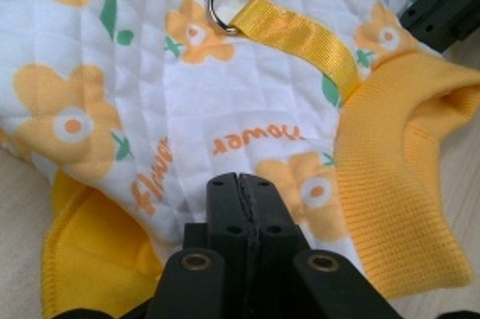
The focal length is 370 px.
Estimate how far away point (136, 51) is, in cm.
11.6
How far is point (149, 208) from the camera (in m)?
0.093
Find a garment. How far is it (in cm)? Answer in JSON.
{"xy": [142, 103], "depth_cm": 11.2}
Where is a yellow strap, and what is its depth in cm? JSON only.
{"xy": [276, 27], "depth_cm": 14.2}
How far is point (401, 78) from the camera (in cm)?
13.2
